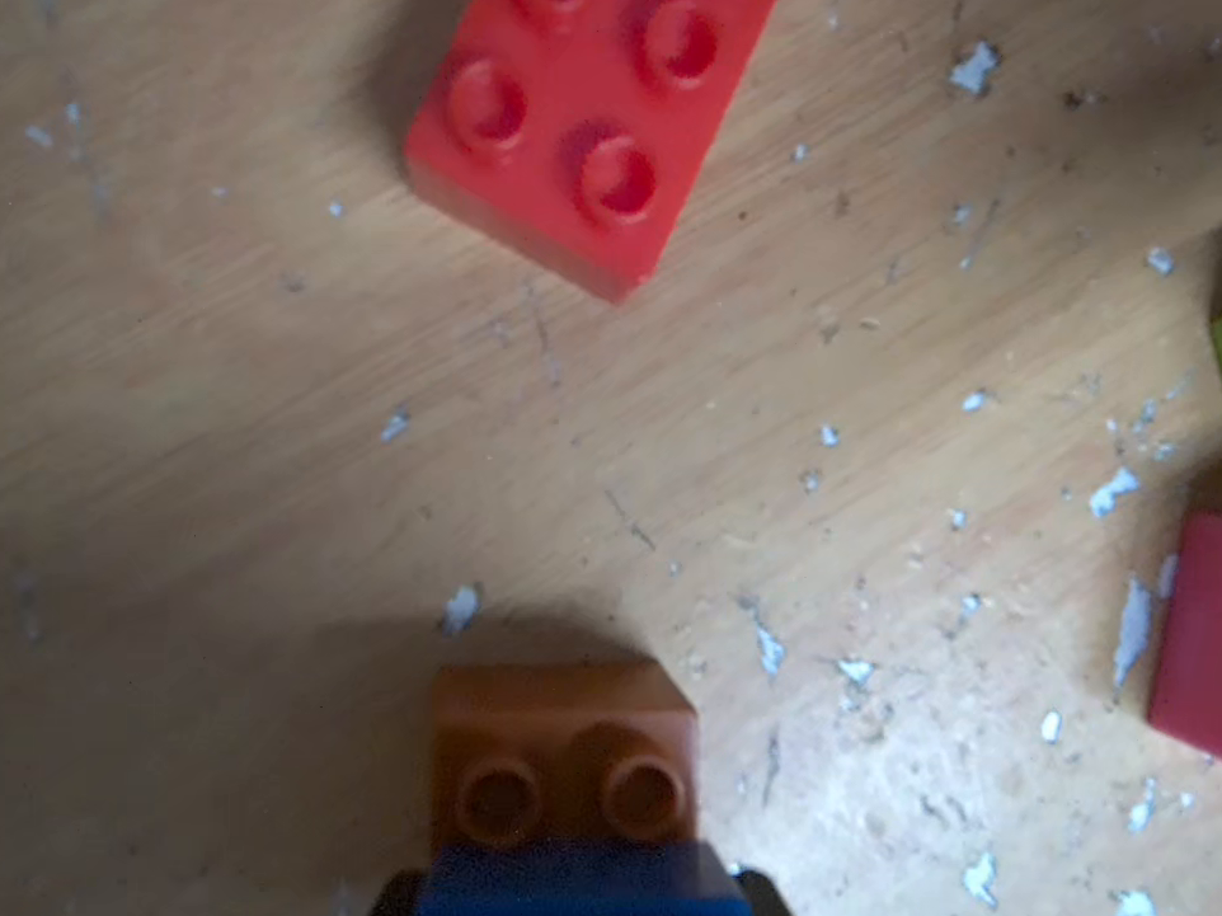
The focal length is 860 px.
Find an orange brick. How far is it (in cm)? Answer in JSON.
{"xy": [563, 750], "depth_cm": 9.4}
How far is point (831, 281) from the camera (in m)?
0.121
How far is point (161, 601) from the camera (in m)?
0.110
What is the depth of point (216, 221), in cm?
11.0
